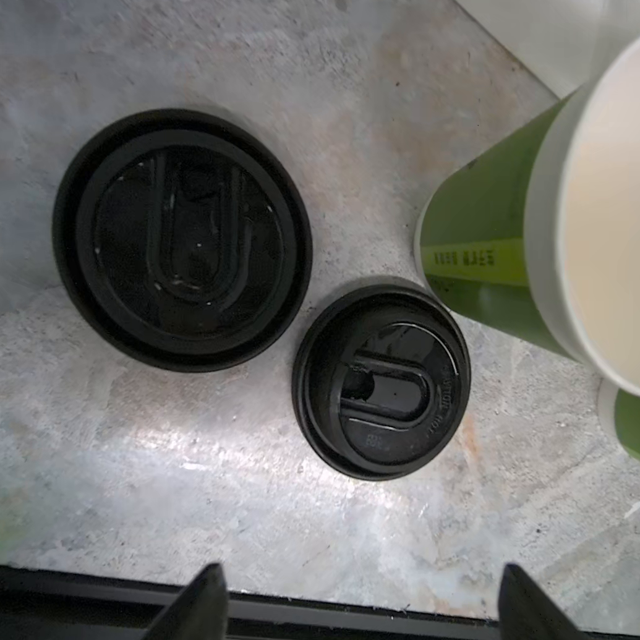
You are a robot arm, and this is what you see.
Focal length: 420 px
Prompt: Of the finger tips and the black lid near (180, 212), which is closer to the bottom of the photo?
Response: the finger tips

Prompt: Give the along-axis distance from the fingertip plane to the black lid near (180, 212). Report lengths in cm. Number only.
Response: 8.7

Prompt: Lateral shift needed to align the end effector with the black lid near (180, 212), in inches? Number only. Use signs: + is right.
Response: -2.4

